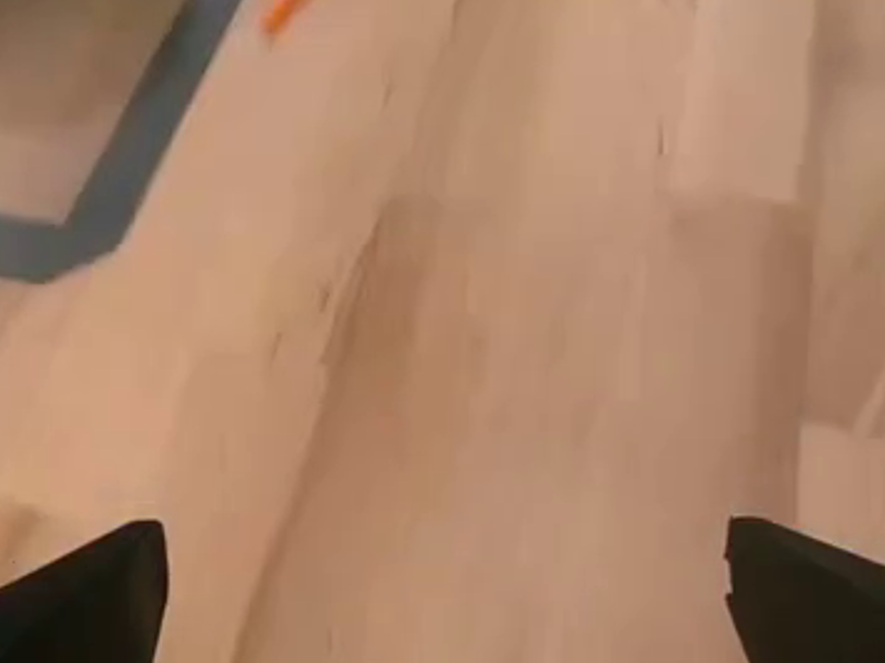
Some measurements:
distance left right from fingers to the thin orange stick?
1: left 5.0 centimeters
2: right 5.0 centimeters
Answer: 1
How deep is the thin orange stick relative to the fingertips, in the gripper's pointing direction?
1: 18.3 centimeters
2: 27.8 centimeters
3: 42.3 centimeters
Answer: 2
